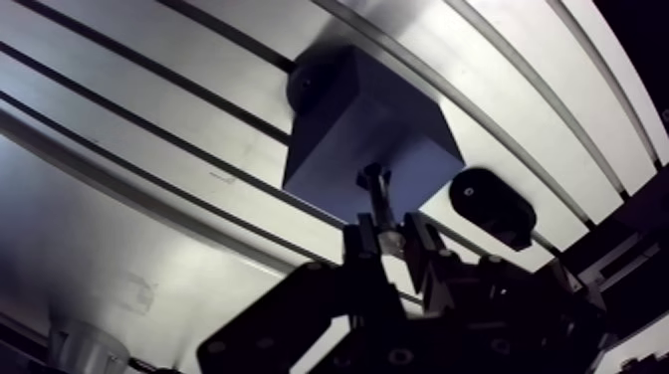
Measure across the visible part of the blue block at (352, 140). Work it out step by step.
Physical size ~ 10.9 cm
Opposite edges: (288, 96), (433, 195)
Apparent size = sqrt((433 - 288)**2 + (195 - 96)**2) = 176 px
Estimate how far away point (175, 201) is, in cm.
32.3
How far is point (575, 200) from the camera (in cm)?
30.3
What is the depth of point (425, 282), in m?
0.140
